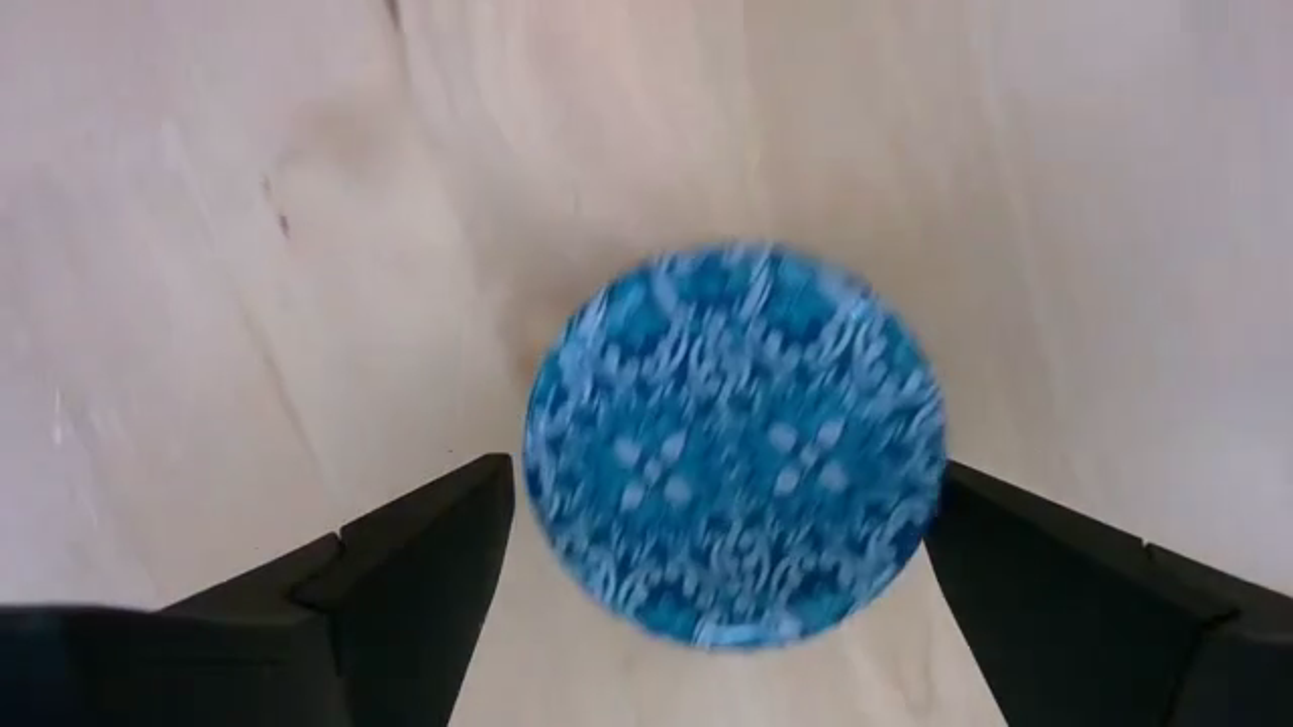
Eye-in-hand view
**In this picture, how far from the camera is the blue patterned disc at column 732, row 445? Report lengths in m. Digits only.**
0.095

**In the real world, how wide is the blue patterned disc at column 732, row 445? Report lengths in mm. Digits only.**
61

